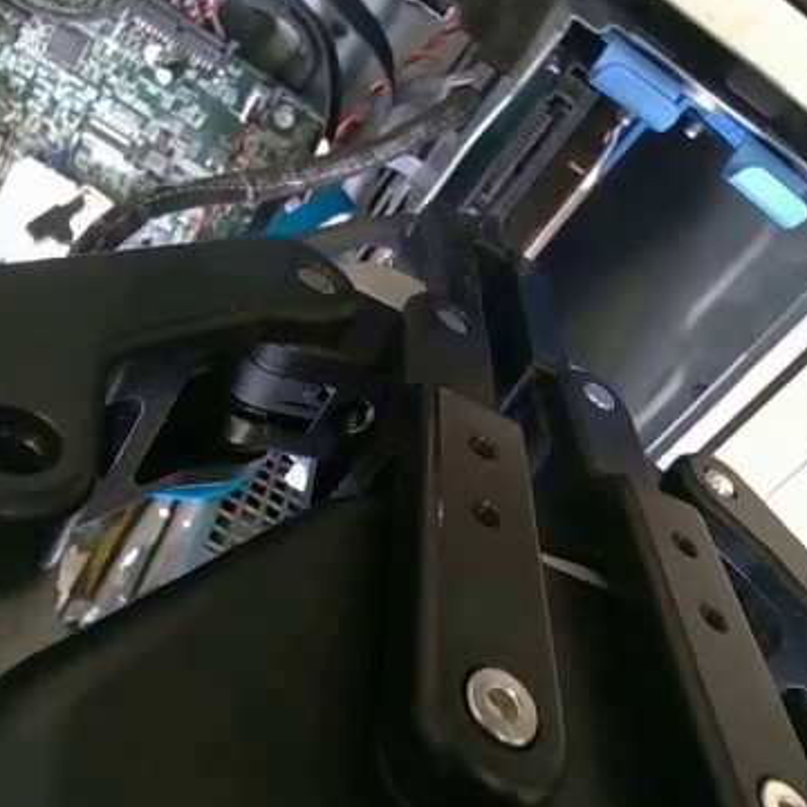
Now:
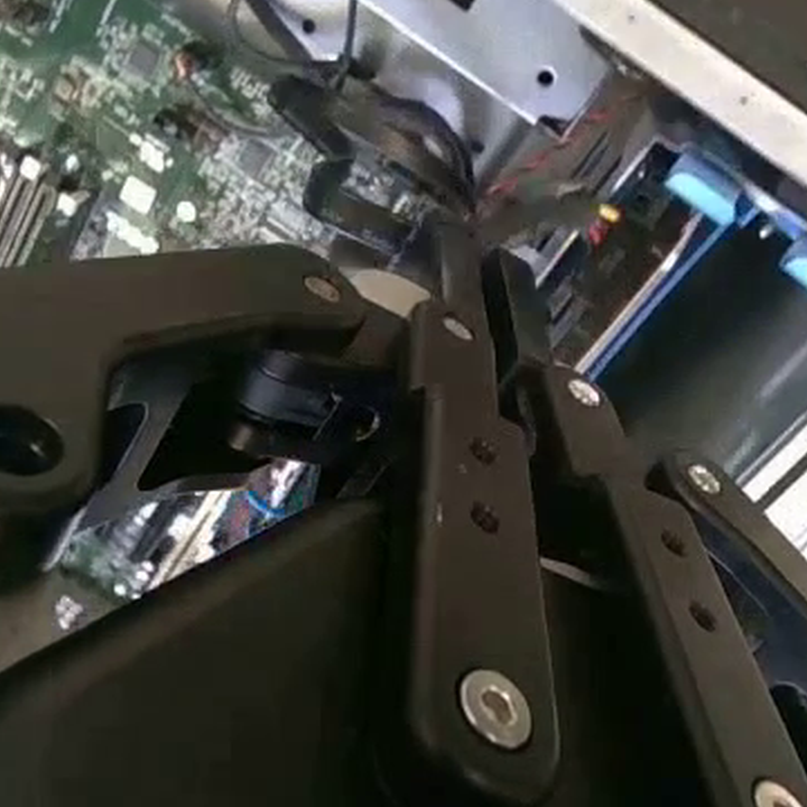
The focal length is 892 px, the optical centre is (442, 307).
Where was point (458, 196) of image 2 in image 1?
[320, 90]
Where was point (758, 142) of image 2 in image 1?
[708, 21]
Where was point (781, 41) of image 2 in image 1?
out of view
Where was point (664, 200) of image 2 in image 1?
[587, 101]
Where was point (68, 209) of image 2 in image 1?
out of view
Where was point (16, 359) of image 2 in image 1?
on the gripper
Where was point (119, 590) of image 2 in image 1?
out of view
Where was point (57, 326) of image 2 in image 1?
on the gripper
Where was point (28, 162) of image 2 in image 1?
out of view
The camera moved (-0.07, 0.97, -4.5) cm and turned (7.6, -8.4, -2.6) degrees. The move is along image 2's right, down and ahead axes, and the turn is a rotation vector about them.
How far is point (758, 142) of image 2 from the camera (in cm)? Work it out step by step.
In image 1: (708, 21)
Lens distortion: small
Corrected for the turn = (708, 21) rotated by (-7.6, 8.4, 2.6) degrees = (857, 150)
Shift in x = 857 − 758 = 99 px
Pixels from centre = 857 − 442 = 415 px
Depth = (focal length × move right − pixels from centre × move ahead) / shift = (892 × (-0.07) − 415 × (-4.5)) / 99 = (-62.44 − (-1867.5)) / 99 = 1805.06 / 99 = 18.2 cm
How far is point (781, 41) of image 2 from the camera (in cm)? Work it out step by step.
In image 1: out of view, so can't triangulate
Estimated depth ≈ 17.3 cm
